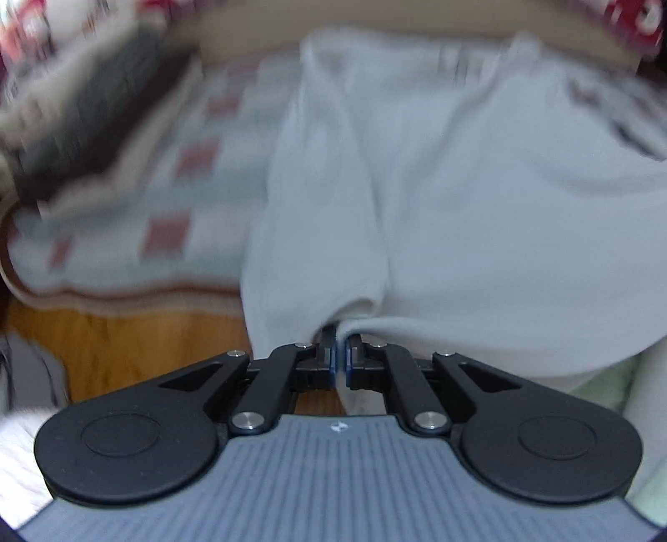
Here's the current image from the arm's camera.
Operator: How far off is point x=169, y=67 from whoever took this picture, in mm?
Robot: 391 millimetres
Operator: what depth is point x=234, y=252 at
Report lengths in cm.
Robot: 28.7 centimetres
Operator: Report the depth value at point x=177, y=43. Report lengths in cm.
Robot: 47.9 centimetres
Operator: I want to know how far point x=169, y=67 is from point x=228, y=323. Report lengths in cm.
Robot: 45.3 centimetres
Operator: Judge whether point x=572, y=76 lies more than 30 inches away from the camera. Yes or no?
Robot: no
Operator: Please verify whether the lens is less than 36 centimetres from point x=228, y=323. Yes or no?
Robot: yes
